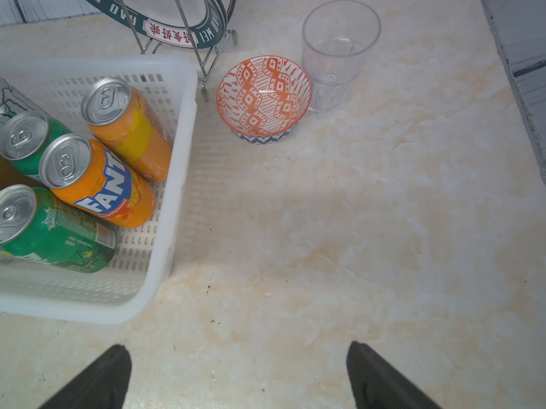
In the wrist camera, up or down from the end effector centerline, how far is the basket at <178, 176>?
2.4 centimetres up
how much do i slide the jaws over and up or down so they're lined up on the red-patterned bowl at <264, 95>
3.2 centimetres right / 8.3 centimetres up
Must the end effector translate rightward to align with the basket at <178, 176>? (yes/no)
no
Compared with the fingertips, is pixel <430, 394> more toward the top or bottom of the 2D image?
bottom
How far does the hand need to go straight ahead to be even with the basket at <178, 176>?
approx. 13.5 centimetres
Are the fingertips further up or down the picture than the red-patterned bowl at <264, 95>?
down
